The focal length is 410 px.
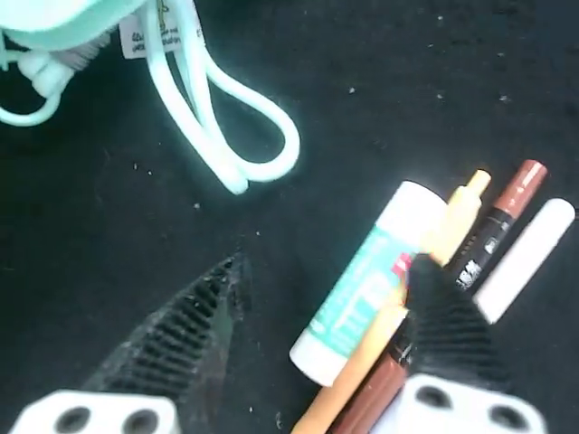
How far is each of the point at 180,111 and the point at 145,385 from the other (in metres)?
0.088

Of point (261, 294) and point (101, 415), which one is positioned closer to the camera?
point (101, 415)

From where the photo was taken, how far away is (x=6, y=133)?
14.0cm

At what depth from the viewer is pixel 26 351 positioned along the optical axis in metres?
0.147

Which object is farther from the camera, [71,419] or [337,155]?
[337,155]

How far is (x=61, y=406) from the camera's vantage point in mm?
73

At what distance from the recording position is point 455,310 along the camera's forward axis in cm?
10.3

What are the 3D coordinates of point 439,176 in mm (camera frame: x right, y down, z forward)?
(55, -16, 164)

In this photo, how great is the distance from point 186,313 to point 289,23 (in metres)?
0.110

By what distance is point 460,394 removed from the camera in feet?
0.246

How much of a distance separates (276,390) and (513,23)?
174mm

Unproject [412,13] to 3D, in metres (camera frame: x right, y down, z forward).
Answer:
(0.042, -0.078, 0.157)

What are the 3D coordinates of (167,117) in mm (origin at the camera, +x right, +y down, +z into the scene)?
(-48, -36, 147)

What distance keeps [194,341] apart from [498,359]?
6.8 cm

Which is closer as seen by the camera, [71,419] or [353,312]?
[71,419]

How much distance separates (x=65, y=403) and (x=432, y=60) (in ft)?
0.520

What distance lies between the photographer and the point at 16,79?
0.458 ft

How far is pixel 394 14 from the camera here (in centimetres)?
15.6

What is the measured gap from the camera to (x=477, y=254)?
16.5 centimetres

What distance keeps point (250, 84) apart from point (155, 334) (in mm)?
95

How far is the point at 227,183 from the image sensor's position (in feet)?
0.462
